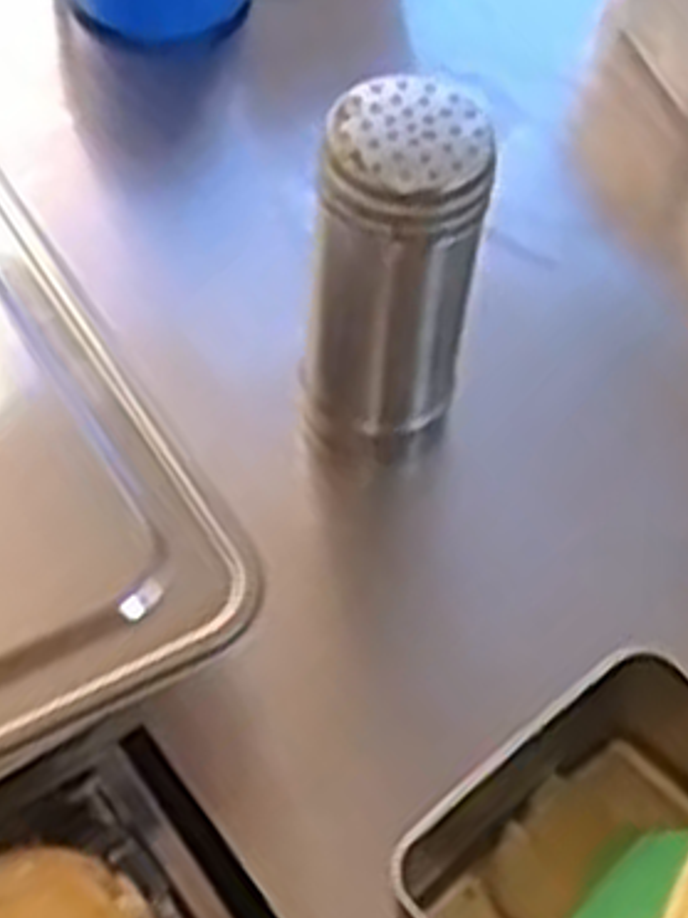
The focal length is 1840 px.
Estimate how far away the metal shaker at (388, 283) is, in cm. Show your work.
Opposite edges: (415, 74), (388, 443)
True span ≈ 14.1 cm
Apparent span = √((415 − 388)² + (443 − 74)²) = 370 px
Distance from the camera = focal length × true span ÷ apparent span = 1840 × 14.1 ÷ 370 = 70.1 cm
